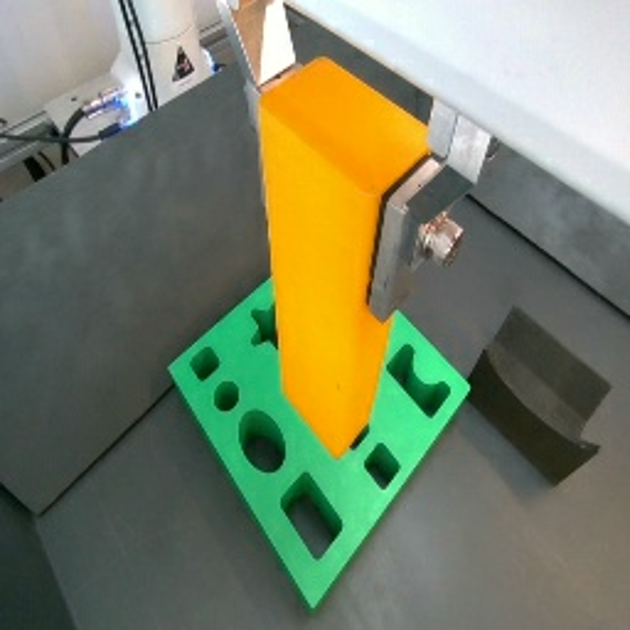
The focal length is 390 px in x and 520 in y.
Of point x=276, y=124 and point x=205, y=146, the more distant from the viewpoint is point x=205, y=146.
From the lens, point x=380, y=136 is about 12 cm away.
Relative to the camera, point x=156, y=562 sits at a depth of 37 cm.
